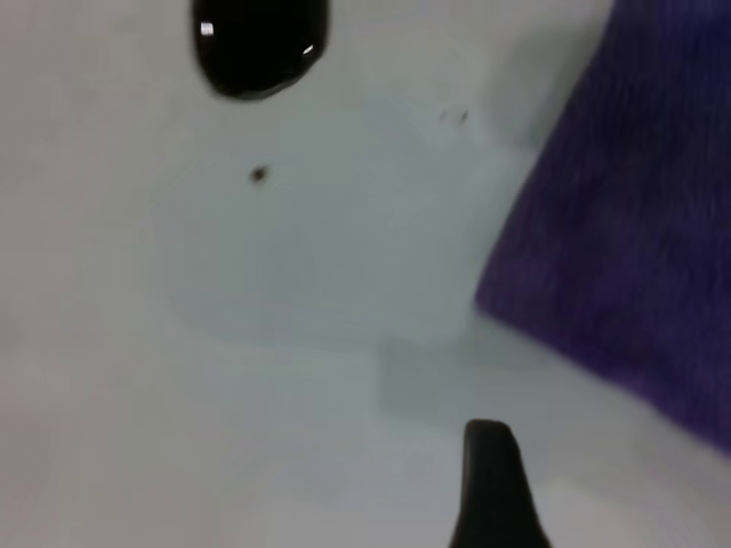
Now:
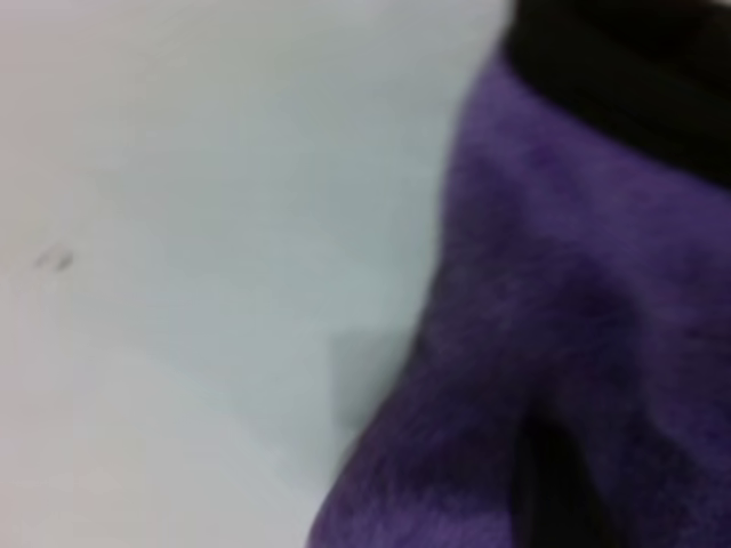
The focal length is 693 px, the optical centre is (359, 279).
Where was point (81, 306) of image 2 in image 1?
[404, 198]
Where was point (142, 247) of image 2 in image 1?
[473, 155]
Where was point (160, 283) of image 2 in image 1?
[478, 186]
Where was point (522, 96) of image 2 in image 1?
out of view
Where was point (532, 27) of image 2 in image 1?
out of view
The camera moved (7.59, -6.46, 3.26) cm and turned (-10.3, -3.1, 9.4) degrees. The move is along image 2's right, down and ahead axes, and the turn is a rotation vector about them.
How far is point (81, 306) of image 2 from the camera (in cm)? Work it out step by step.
Same point in image 1: (404, 198)
Lens distortion: small
Corrected for the turn = (404, 198) rotated by (10.3, 3.1, -9.4) degrees = (419, 58)
Shift in x = 419 − 81 = 338 px
Pixels from centre = 419 − 359 = 60 px
Depth = (focal length × move right − pixels from centre × move ahead) / shift = (693 × 7.59 − 60 × 3.26) / 338 = (5259.87 − 195.6) / 338 = 5064.27 / 338 = 15.0 cm
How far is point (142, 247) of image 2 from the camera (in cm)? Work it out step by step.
Same point in image 1: (473, 155)
Lens distortion: small
Corrected for the turn = (473, 155) rotated by (10.3, 3.1, -9.4) degrees = (485, -2)
Shift in x = 485 − 142 = 343 px
Pixels from centre = 485 − 359 = 126 px
Depth = (focal length × move right − pixels from centre × move ahead) / shift = (693 × 7.59 − 126 × 3.26) / 343 = (5259.87 − 410.76) / 343 = 4849.11 / 343 = 14.1 cm
